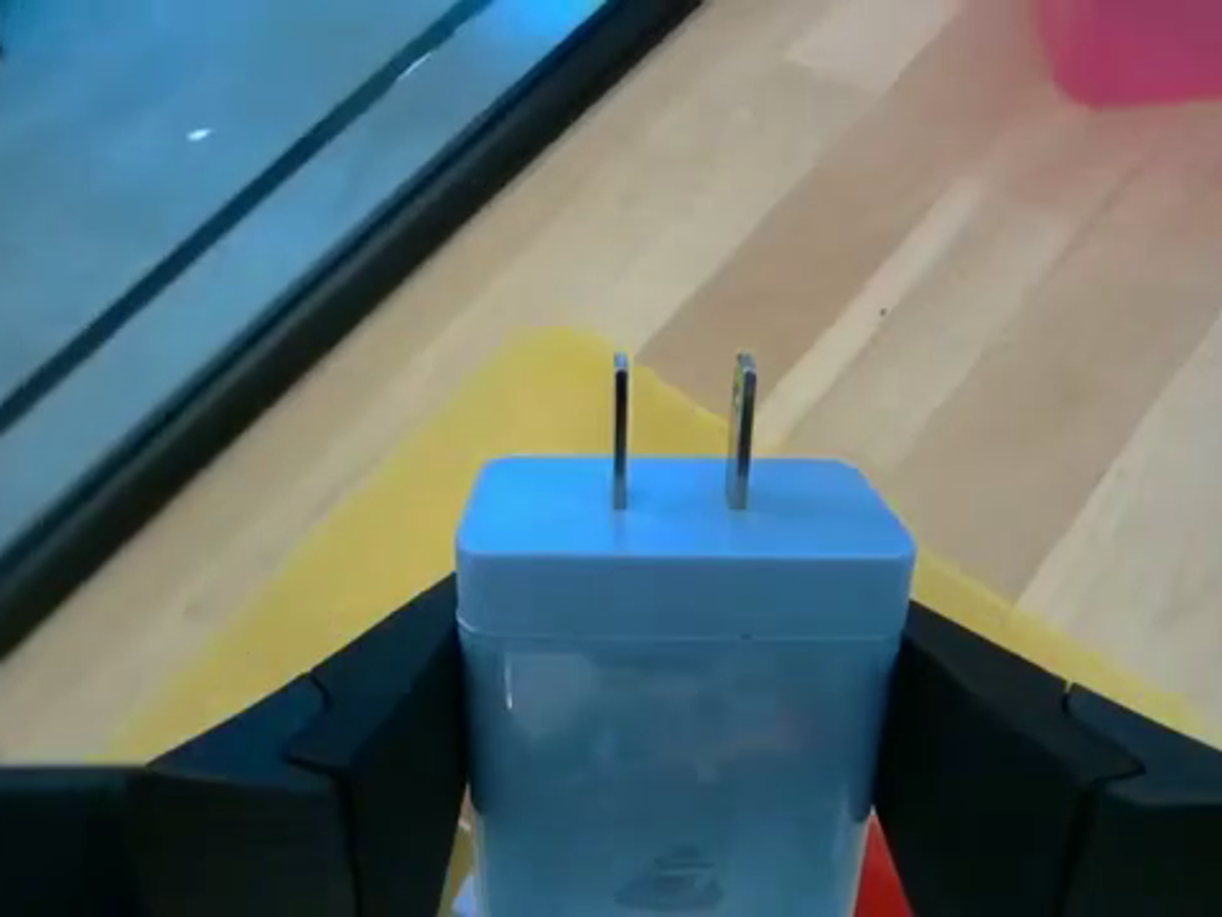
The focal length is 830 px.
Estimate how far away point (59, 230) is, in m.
1.75
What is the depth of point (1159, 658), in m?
0.21
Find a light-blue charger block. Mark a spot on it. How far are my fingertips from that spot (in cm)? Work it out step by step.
Where the fingertips would meet: pixel (657, 611), depth: about 11.0 cm
Light-blue charger block: pixel (681, 551), depth: about 7.8 cm
Ahead = object depth - fingertip depth = 7.8 - 11.0 = -3.2 cm
Right of the fingertips: about -0.1 cm
Down from the fingertips: about -1.1 cm
Total distance = sqrt(ahead^2 + right^2 + down^2) = sqrt((-3.2)^2 + (-0.1)^2 + (-1.1)^2) = 3.4 cm
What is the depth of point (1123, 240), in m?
0.27
